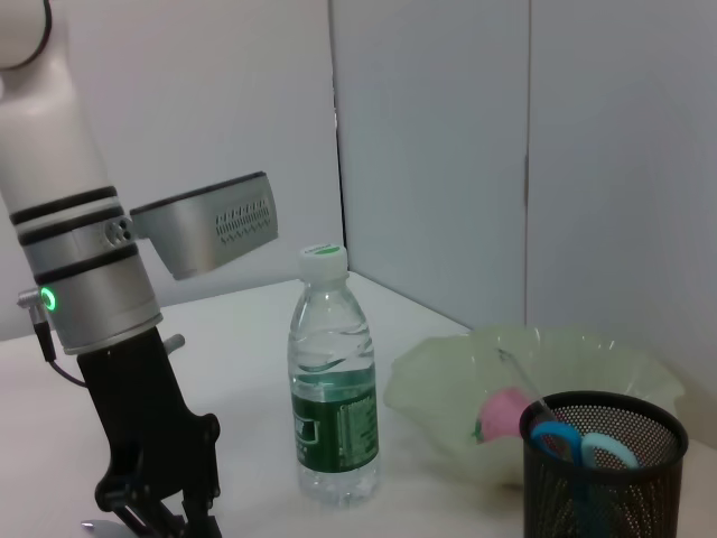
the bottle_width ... 5.8 cm
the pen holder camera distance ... 32.3 cm
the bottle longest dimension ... 17.9 cm
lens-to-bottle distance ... 44.3 cm
